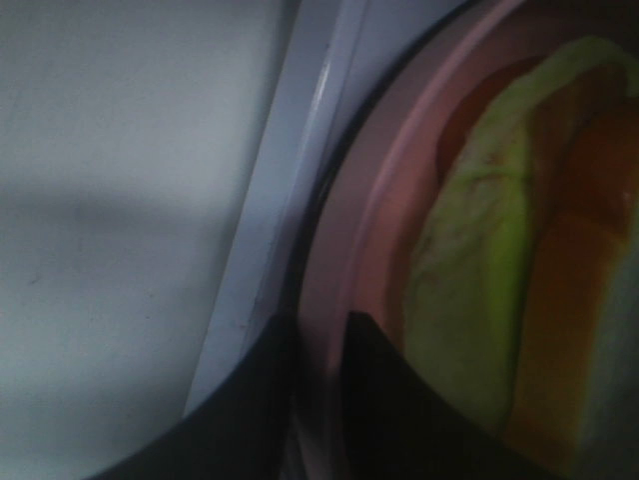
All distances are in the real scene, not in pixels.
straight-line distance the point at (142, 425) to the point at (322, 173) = 0.12 m
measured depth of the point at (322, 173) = 0.15 m
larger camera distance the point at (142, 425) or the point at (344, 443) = The point at (142, 425)
